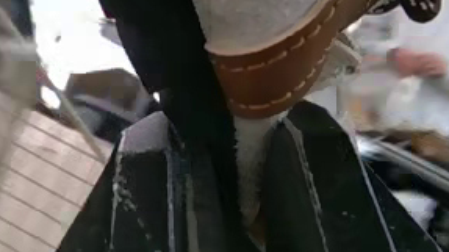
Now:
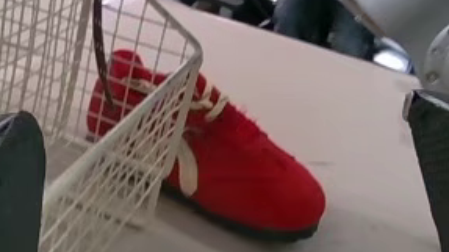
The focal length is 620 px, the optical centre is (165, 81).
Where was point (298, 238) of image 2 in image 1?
out of view
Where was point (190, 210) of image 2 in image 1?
out of view
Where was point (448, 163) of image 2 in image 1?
on the gripper
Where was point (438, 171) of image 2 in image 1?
on the gripper
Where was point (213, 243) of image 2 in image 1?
out of view
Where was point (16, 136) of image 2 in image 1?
on the gripper
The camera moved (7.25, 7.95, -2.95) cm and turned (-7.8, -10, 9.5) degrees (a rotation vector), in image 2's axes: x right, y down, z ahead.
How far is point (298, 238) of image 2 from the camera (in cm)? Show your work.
Same point in image 1: out of view, so can't triangulate
Depth ≈ 35.4 cm
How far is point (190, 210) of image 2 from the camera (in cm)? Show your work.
Same point in image 1: out of view, so can't triangulate
Depth ≈ 36.5 cm
